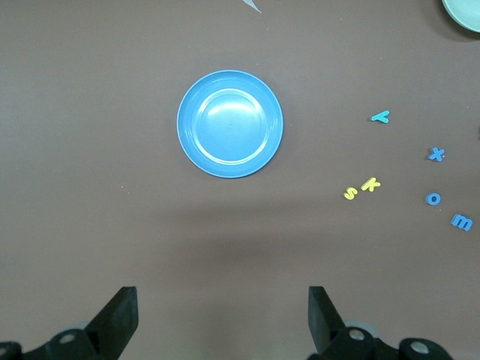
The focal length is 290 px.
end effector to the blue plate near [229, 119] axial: 41 centimeters.
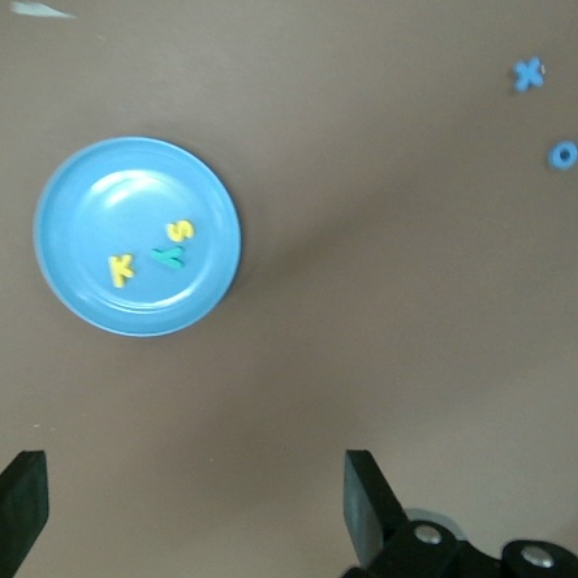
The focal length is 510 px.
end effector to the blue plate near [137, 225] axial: 35 centimeters.
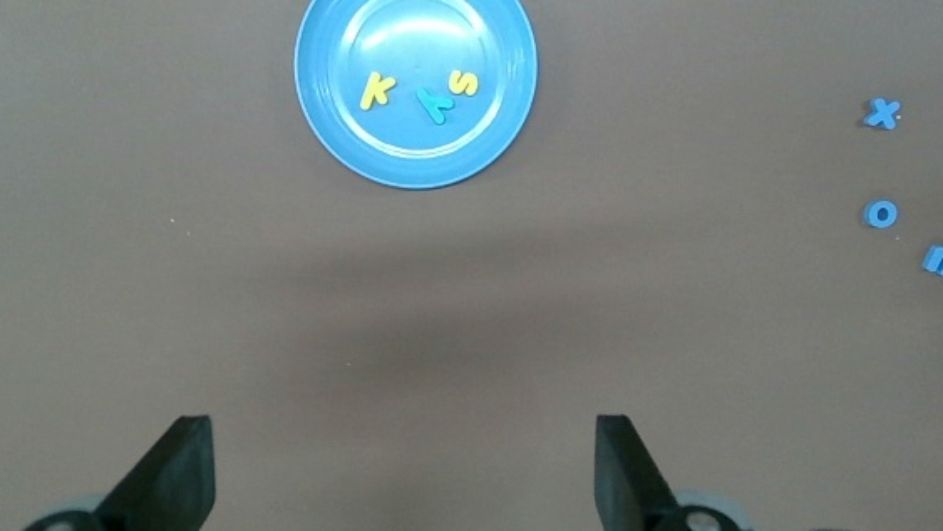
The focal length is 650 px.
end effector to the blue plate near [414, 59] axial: 40 centimeters.
